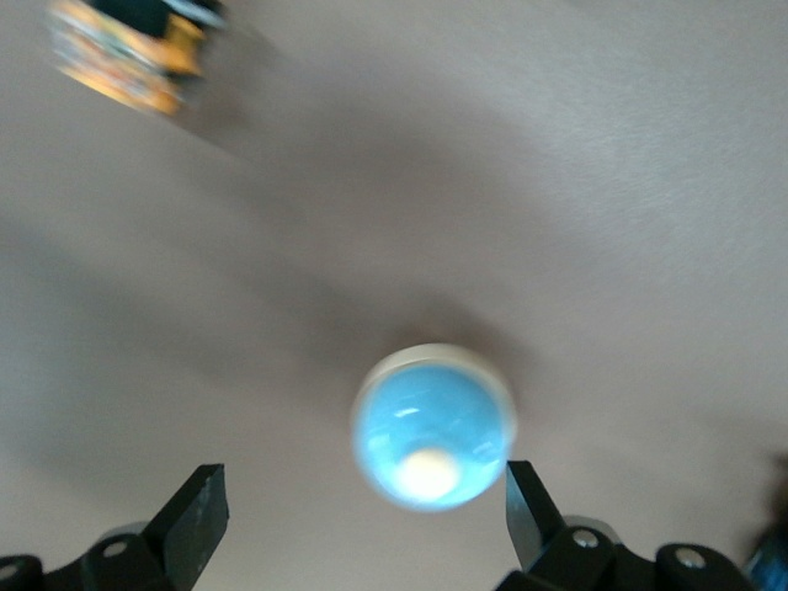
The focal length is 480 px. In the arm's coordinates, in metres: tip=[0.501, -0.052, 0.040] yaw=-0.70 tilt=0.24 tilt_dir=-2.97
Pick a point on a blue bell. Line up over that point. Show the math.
Blue bell: pixel (432, 425)
Spot straight below the gripper: (373, 445)
Error right in the picture ~ 0.022 m
Error up in the picture ~ 0.011 m
Picture right, in the arm's axes = (cos(yaw), sin(yaw)) = (cos(-0.70), sin(-0.70)) = (0.765, -0.644)
Picture up, in the arm's axes = (-sin(yaw), cos(yaw)) = (0.644, 0.765)
Move = error right * picture right + error up * picture up = 0.022 * (0.765, -0.644) + 0.011 * (0.644, 0.765) = (0.024, -0.006) m
Goal = tip + move = (0.501, -0.052) + (0.024, -0.006) = (0.525, -0.058) m
Distance to move = sqrt(0.024**2 + (-0.006)**2) = 0.025 m
Lined up before moving (within 0.02 m)? 0.025 >= 0.02, so no
